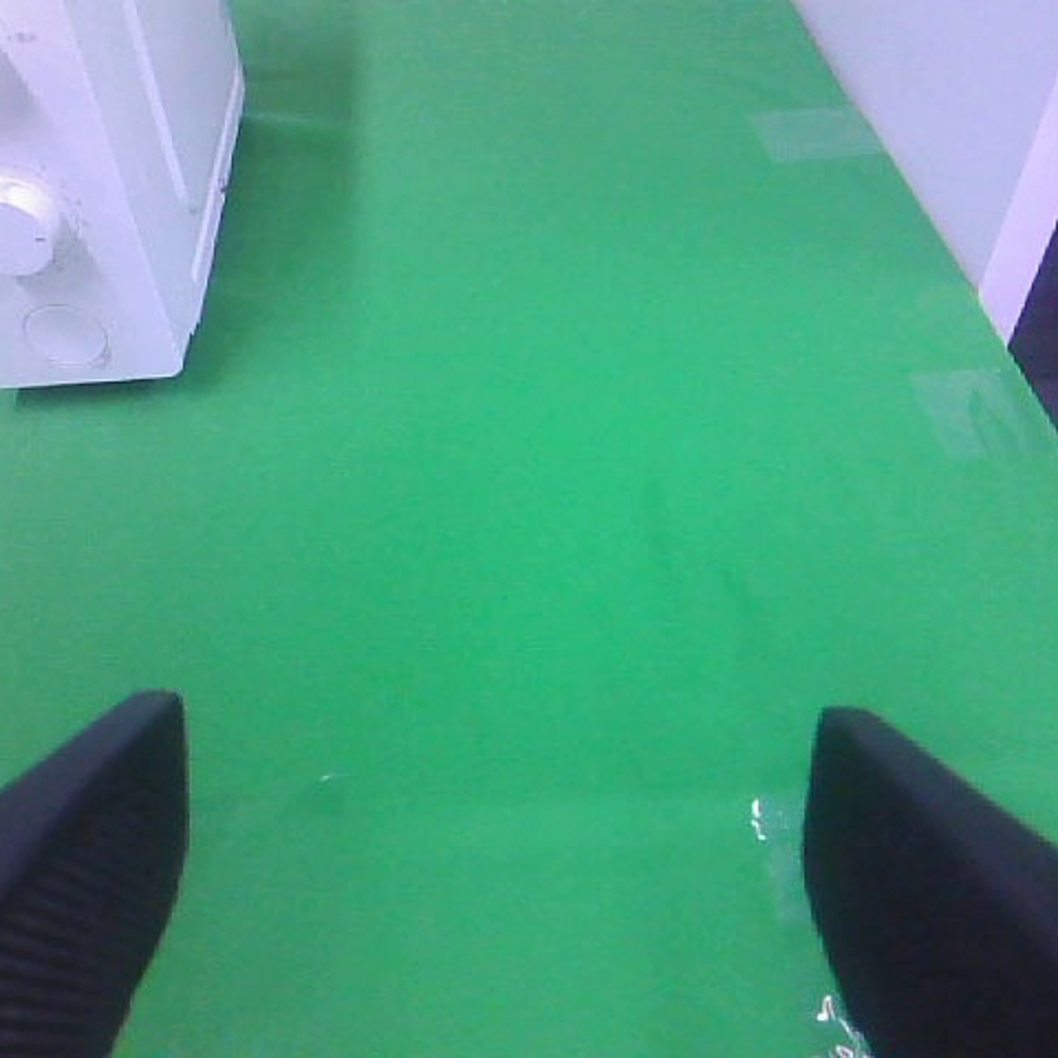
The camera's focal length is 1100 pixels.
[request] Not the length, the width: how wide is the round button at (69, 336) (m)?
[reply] 0.033
